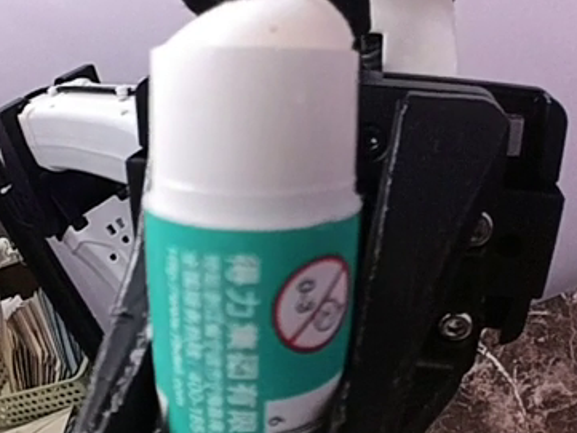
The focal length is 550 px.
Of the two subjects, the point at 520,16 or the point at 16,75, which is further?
the point at 16,75

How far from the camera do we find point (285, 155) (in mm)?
49

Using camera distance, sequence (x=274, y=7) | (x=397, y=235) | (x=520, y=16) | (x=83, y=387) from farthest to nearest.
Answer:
(x=83, y=387), (x=520, y=16), (x=397, y=235), (x=274, y=7)

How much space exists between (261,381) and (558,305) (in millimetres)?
633

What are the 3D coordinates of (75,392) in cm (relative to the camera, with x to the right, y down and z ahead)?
(-30.7, 25.7, 72.9)

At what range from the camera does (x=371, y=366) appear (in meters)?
0.062

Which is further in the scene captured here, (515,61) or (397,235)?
(515,61)

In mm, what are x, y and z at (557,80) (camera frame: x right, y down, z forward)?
(303, -151, 554)

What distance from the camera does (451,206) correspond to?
8.1cm

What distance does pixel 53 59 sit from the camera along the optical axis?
566mm

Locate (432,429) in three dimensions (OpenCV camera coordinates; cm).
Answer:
(14.8, 21.3, 51.4)

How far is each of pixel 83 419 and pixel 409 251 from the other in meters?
0.047

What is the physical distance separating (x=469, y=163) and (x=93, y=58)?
56.2 cm

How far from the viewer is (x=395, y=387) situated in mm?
61

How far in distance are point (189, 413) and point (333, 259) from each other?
0.90 inches

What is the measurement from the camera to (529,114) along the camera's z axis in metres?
0.104

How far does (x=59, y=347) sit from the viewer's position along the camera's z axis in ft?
2.522

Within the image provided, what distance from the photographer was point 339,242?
5.4 centimetres

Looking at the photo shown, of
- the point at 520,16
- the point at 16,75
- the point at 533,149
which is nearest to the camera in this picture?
the point at 533,149

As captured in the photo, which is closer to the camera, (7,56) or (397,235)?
(397,235)

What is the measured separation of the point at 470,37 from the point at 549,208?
494 millimetres

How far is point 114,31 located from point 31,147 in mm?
238

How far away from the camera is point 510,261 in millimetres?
117
